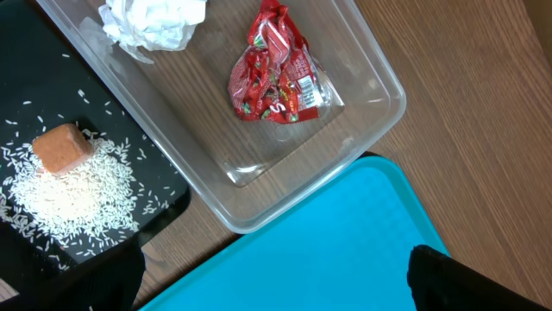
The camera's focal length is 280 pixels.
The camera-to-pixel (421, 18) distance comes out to 33.2 cm.
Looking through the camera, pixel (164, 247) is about 31.7 cm away.
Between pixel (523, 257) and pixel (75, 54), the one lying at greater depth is pixel (523, 257).
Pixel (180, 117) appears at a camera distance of 30.0 cm.
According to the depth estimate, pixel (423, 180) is 36.1 cm from the camera.
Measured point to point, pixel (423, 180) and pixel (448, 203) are 5.3 cm apart.
